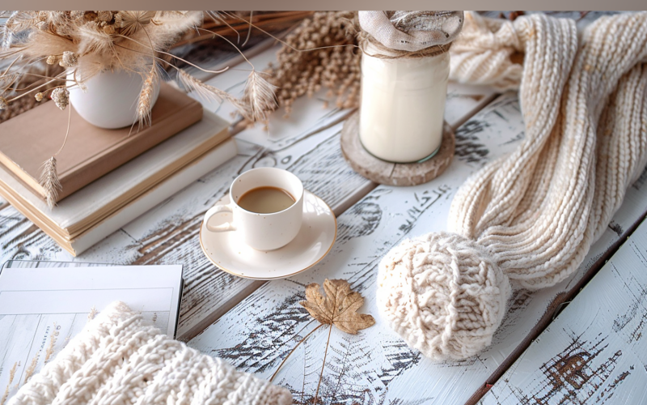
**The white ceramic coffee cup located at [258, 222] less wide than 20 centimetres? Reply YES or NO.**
YES

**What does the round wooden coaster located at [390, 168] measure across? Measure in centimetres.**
11.9 centimetres

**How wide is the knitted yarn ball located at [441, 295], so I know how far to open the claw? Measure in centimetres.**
10.2 centimetres

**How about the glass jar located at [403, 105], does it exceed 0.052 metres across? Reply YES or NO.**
YES

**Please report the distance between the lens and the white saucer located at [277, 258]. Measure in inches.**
27.9 inches

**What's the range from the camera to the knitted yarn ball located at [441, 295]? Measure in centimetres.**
60.3 centimetres

